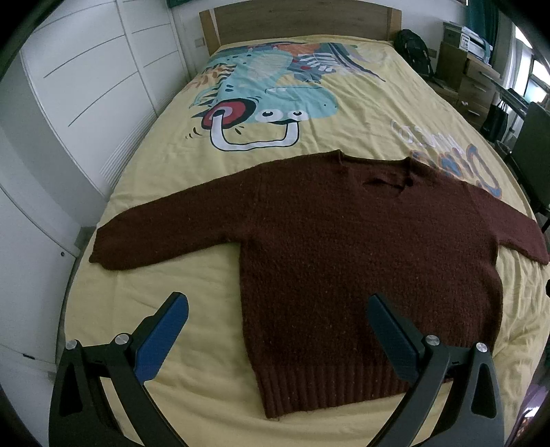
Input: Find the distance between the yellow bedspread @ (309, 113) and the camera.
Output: 22.0 in or so.
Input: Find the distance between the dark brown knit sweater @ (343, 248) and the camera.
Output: 12.9 in or so.
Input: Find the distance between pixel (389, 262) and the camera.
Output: 12.0 in or so.
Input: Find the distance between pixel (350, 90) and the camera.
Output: 25.8 in or so.
